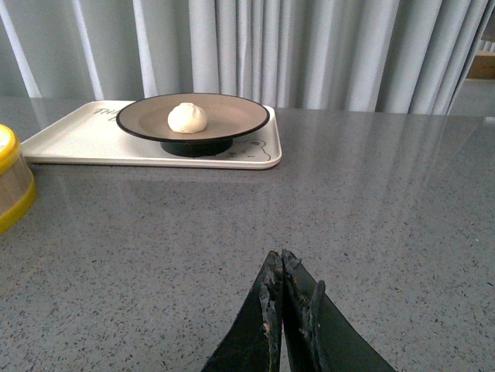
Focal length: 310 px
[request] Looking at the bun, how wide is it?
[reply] About 5.7 cm.
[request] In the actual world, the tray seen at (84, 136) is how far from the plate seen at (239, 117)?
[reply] About 25.5 cm.
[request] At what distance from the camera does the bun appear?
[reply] About 44.7 cm.
